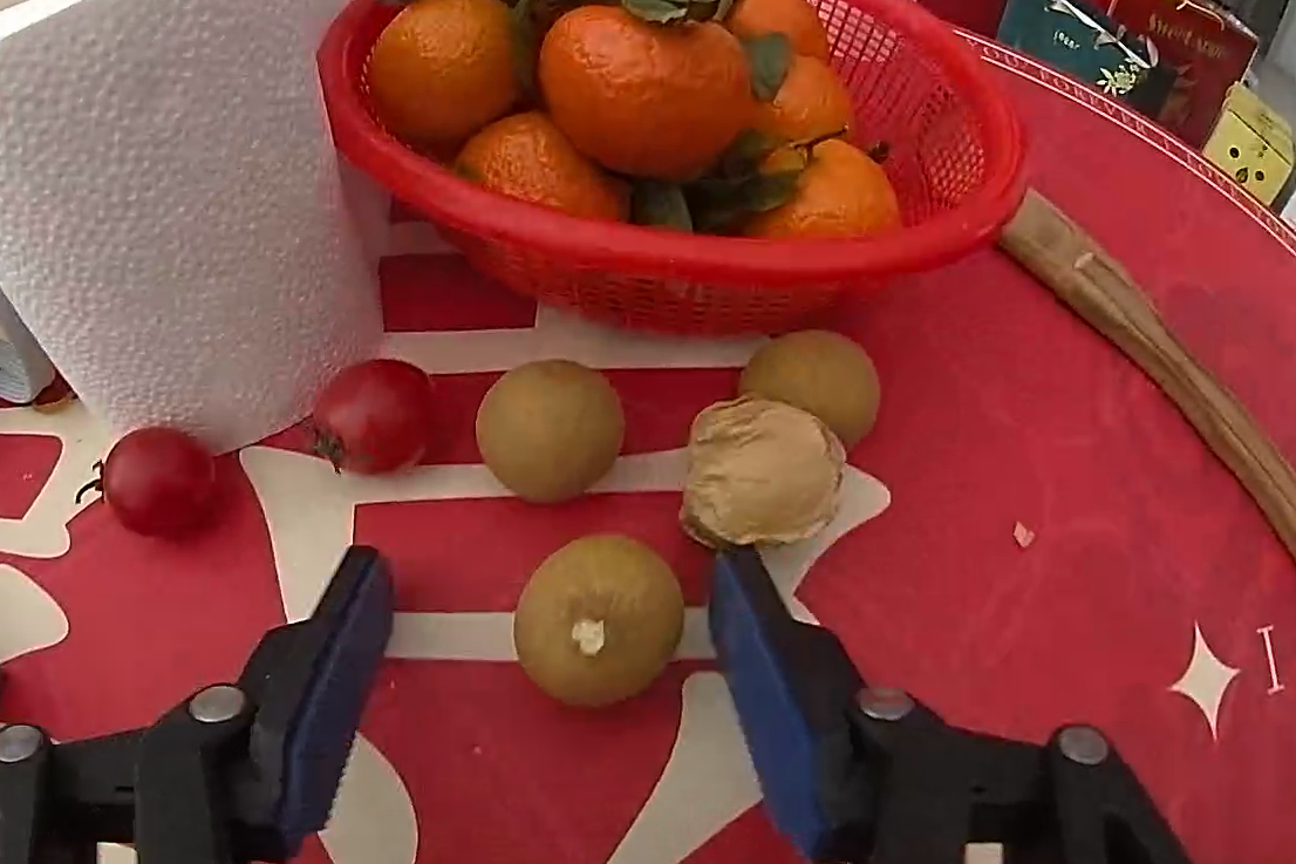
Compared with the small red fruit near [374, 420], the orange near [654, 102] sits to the right in the photo.
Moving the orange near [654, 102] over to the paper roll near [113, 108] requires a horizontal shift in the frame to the left.
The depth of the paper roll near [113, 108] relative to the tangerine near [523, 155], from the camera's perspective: closer.
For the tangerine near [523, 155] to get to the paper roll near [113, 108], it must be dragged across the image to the left.
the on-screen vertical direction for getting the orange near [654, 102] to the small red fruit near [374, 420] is down
